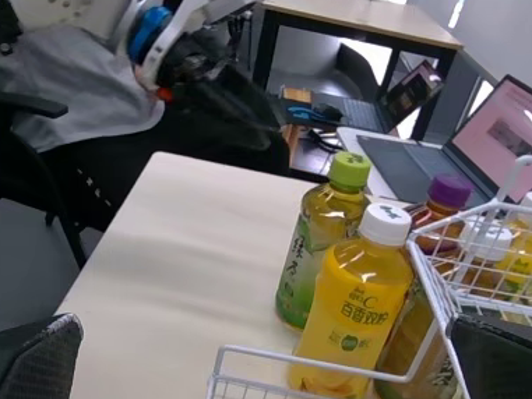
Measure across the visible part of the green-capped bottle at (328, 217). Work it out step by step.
Physical size: about 15.1 cm
Opposite edges: (285, 323), (354, 155)
Size in pixels = sqrt((354 - 285)^2 + (323 - 155)^2) = 182 px
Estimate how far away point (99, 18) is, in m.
0.415
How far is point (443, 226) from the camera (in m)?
0.262
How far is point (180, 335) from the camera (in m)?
0.437
